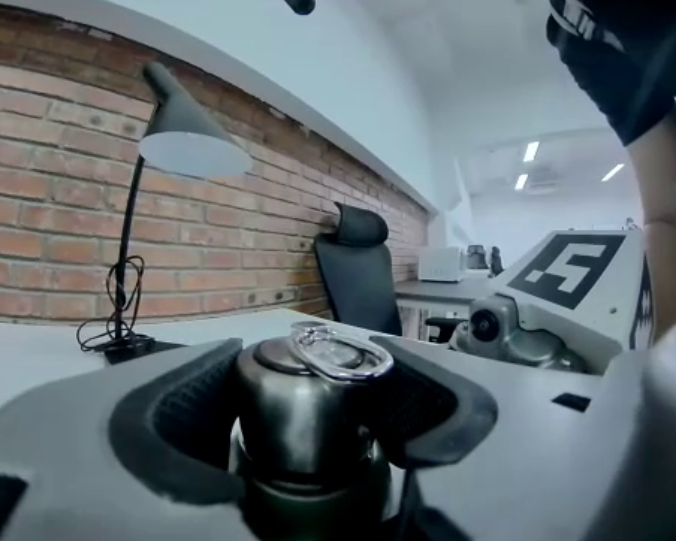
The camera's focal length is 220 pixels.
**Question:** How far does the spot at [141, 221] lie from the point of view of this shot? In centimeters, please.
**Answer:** Somewhere near 39cm.

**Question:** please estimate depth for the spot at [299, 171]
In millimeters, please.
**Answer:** It's about 790mm away.

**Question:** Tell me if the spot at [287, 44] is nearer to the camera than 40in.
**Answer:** yes

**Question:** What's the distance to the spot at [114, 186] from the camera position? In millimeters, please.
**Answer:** The camera is 321mm from the spot at [114, 186].

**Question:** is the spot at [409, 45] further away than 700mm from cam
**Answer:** yes

